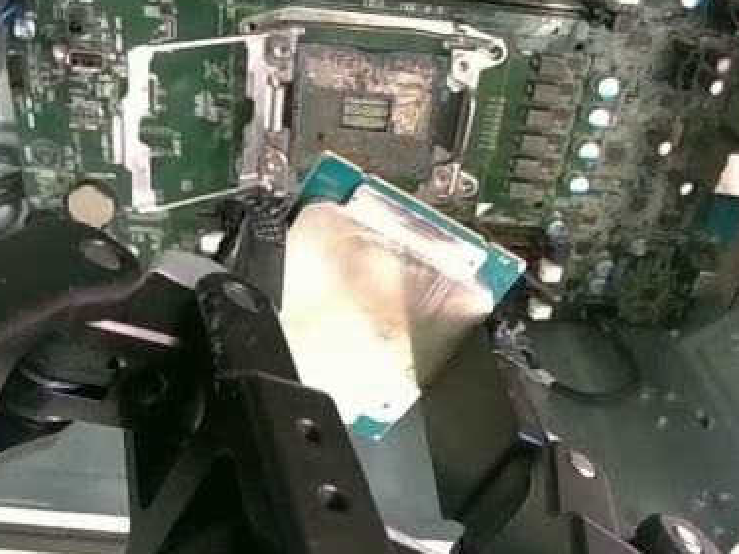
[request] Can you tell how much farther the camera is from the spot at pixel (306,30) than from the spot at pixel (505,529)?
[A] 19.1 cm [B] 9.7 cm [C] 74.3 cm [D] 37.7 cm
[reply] A
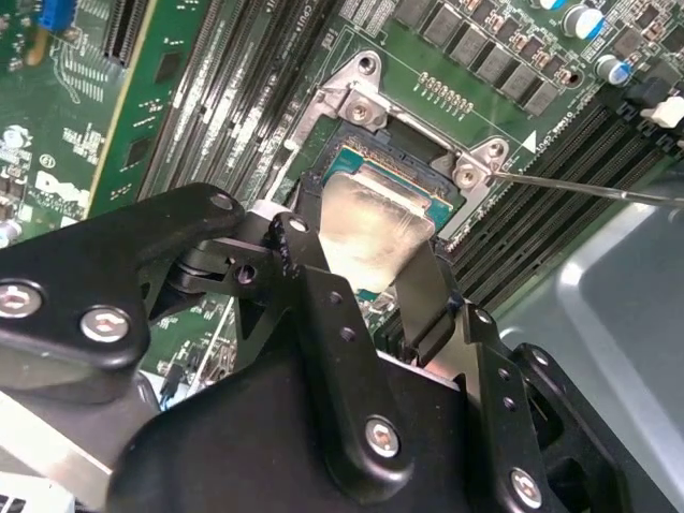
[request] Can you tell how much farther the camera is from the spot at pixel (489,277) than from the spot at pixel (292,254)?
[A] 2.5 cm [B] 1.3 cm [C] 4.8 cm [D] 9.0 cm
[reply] D
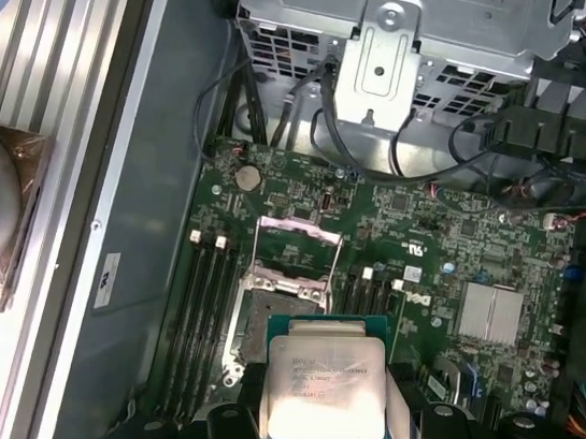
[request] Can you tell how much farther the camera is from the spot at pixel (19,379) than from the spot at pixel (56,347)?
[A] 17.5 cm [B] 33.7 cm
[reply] A
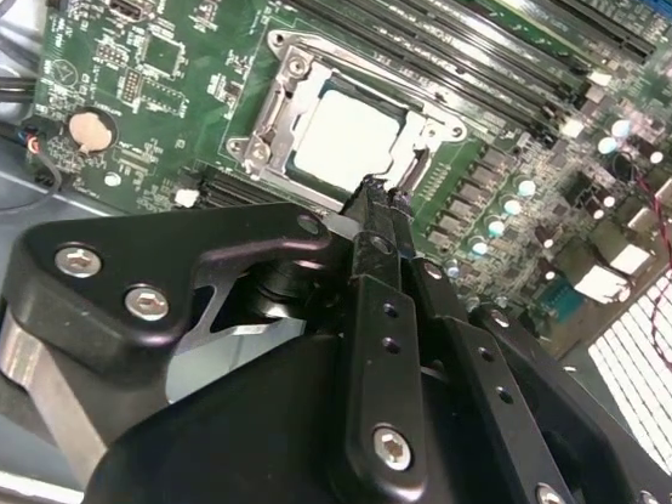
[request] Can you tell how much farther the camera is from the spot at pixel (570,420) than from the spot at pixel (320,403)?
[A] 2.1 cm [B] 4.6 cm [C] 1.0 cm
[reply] A
